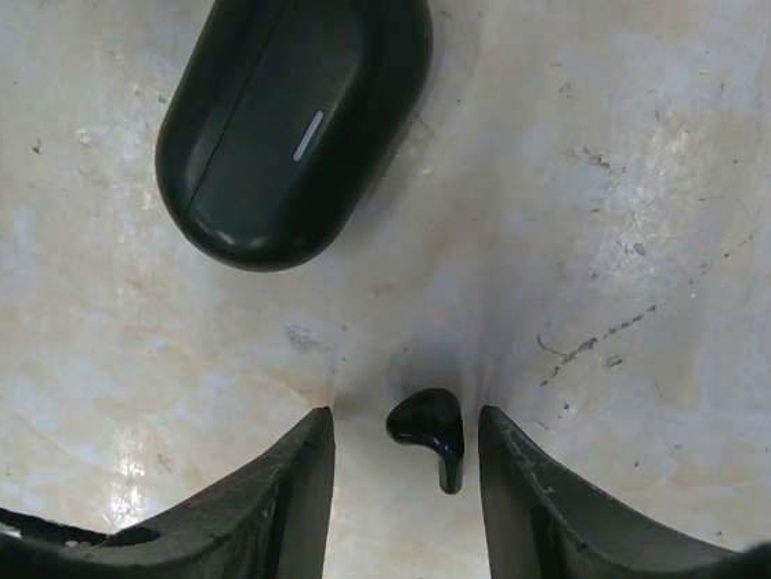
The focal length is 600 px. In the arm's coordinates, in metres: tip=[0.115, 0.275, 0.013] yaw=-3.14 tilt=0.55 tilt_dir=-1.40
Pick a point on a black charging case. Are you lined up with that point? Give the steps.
Black charging case: pixel (303, 82)
Where the gripper would land: (407, 418)
Offset right in the picture ≈ -0.016 m
Offset up in the picture ≈ 0.076 m
Picture right, in the arm's axes = (cos(yaw), sin(yaw)) = (cos(-3.14), sin(-3.14)) = (-1.000, -0.002)
Picture up, in the arm's axes = (-sin(yaw), cos(yaw)) = (0.002, -1.000)
Move = offset right · picture right + offset up · picture up = -0.016 · (-1.000, -0.002) + 0.076 · (0.002, -1.000) = (0.016, -0.076) m
Goal = tip + move = (0.115, 0.275) + (0.016, -0.076) = (0.131, 0.199) m
Length of the move = √(0.016² + (-0.076)²) = 0.078 m
Lined up (within 0.02 m)? 0.078 ≥ 0.02, so no
